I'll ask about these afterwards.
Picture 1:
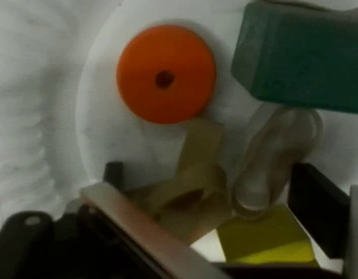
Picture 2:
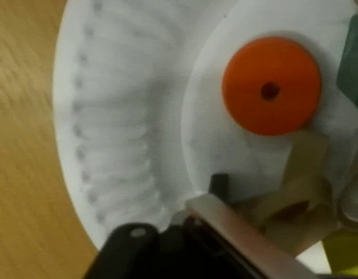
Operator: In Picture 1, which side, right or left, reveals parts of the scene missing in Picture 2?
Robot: right
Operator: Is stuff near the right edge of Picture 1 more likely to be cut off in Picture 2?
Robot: yes
